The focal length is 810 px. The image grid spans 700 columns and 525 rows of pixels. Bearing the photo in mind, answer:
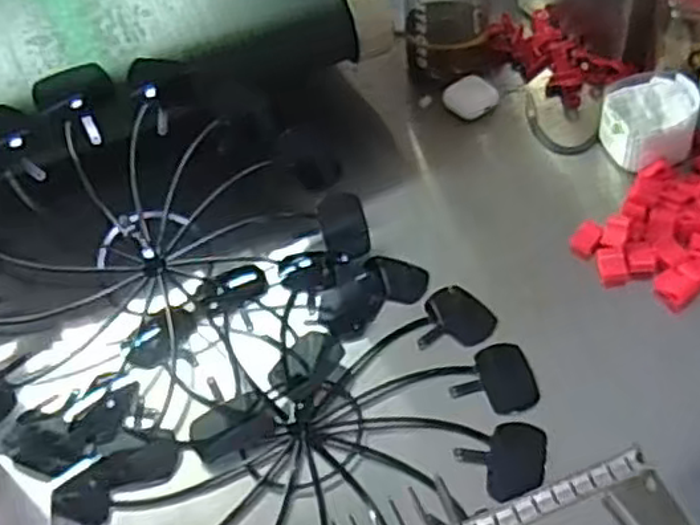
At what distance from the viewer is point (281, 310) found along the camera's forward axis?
2.126ft

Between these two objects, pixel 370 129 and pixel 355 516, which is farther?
pixel 370 129

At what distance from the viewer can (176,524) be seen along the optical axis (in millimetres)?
545

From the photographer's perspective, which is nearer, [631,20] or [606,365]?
[606,365]

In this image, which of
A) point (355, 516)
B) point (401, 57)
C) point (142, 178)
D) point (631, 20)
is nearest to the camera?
point (355, 516)

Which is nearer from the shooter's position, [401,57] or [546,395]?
[546,395]

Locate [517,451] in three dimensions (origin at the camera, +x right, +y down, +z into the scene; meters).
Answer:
(0.115, 0.128, 0.542)

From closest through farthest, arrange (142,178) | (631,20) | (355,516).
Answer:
(355,516)
(142,178)
(631,20)

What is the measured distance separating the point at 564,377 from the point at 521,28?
43.5 cm

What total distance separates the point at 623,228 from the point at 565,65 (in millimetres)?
240

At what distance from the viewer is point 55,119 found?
65.1 centimetres

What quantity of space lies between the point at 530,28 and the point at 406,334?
16.37 inches

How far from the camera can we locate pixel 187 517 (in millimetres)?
547

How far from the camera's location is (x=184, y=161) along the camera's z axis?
681mm

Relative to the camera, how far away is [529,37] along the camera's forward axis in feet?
2.756

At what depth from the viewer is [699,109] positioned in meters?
0.668

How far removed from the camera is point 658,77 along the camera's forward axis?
702 millimetres

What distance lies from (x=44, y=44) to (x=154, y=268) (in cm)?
20.7

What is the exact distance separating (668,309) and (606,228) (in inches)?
3.30

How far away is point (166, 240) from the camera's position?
0.666 metres

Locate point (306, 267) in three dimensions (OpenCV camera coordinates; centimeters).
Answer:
(-3.4, 0.4, 67.4)

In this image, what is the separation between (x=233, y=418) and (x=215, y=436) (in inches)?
0.69

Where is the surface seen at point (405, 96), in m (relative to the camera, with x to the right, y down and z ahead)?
(0.060, -0.177, 0.851)
